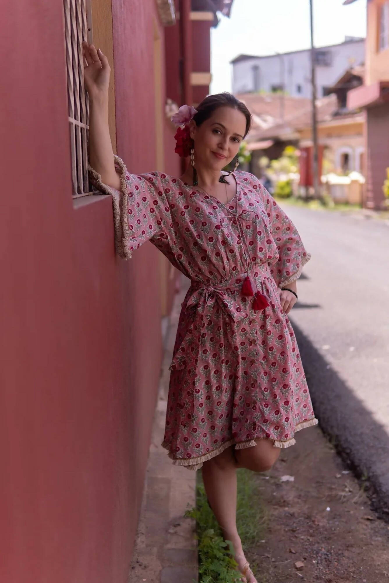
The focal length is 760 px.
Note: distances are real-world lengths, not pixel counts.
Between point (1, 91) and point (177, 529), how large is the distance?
8.62 feet

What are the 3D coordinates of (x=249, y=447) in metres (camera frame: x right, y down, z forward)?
(0.21, 0.59, 2.88)

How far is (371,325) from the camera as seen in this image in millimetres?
7863

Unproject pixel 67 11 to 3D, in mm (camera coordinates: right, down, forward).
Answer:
(-382, -843, 2283)

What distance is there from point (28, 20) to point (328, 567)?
288cm

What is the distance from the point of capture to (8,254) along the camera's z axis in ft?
3.80

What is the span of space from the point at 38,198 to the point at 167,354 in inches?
203

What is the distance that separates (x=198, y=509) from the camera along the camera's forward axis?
3.80 m

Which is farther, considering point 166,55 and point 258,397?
point 166,55

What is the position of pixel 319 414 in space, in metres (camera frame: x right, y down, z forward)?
(0.90, 0.88, 5.43)

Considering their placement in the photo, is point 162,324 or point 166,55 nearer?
point 162,324

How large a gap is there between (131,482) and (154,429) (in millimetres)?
1546

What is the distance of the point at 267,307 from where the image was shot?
2867 millimetres

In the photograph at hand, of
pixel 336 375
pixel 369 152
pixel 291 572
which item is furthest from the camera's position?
pixel 369 152

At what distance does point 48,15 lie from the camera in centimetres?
152

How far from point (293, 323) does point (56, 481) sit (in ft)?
22.4

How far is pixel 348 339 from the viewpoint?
24.1ft

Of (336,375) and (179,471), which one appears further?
(336,375)

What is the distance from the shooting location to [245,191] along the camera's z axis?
2953 millimetres

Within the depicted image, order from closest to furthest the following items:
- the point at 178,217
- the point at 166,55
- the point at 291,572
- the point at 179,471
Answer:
the point at 178,217 < the point at 291,572 < the point at 179,471 < the point at 166,55

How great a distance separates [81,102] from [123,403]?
1.08 meters

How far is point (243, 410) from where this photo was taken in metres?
2.90

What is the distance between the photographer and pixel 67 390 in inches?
65.5
